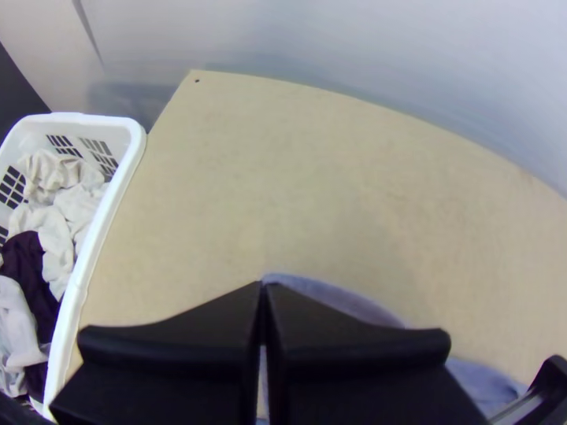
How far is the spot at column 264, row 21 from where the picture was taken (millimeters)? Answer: 386mm
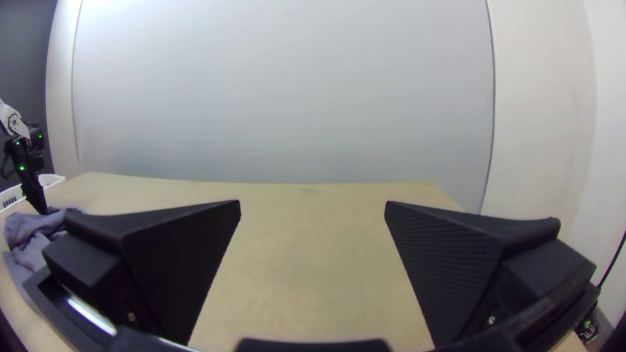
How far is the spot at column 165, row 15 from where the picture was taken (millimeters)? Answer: 539mm
